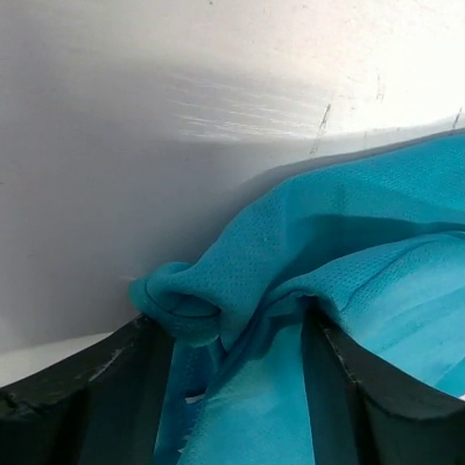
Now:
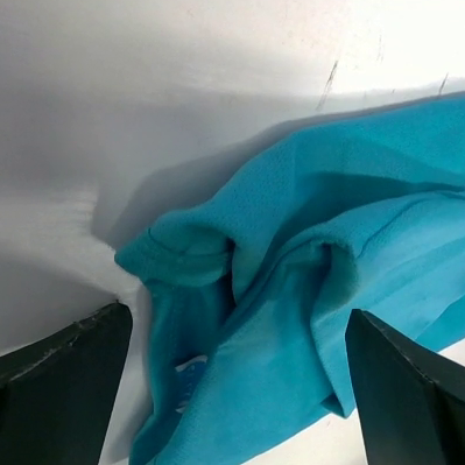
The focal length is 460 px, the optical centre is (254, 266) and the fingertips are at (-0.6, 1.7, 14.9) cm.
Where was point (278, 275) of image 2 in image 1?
[262, 328]
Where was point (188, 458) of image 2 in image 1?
out of view
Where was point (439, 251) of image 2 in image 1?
[453, 295]
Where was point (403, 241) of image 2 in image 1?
[402, 289]
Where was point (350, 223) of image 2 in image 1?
[333, 274]
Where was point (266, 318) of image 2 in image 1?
[256, 371]
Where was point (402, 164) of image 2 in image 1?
[408, 205]
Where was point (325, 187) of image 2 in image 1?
[324, 229]
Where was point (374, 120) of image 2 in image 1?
[373, 163]
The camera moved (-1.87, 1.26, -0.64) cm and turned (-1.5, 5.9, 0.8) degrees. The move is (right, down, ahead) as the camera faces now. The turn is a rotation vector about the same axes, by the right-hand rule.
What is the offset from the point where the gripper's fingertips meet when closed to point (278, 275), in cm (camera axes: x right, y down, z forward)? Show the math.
Same point in image 1: (262, 328)
Lens distortion: small
With the camera's turn undone = (262, 328) rotated by (1.5, -5.9, -0.8) degrees = (215, 316)
Shift in x = 215 - 278 = -63 px
Pixels from centre = 215 - 254 = -39 px
Depth = (focal length · move right - pixels from centre · move ahead) / shift = (460 · (-1.87) - (-39) · (-0.64)) / (-63) = (-860.2 - 24.96) / (-63) = -885.16 / (-63) = 14.1 cm
Right of the camera = (x - centre x) · depth / focal length = (278 - 254) · 14.1 / 460 = 0.7 cm
Down from the camera = (y - centre y) · depth / focal length = (275 - 266) · 14.1 / 460 = 0.3 cm
Offset = (right, down, depth) - fingertips = (0.7, 0.3, 14.1) - (-0.6, 1.7, 14.9) = (1.3, -1.4, -0.8) cm
Between the fingers? maybe
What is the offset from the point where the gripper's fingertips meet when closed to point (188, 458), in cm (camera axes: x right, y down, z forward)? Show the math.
Same point in image 1: out of view, so can't triangulate
Depth ≈ 17.8 cm
Right of the camera = (x - centre x) · depth / focal length = (188 - 254) · 17.8 / 460 = -2.6 cm
Down from the camera = (y - centre y) · depth / focal length = (458 - 266) · 17.8 / 460 = 7.4 cm
Offset = (right, down, depth) - fingertips = (-2.6, 7.4, 17.8) - (-0.6, 1.7, 14.9) = (-2.0, 5.7, 2.9) cm
Between the fingers? no
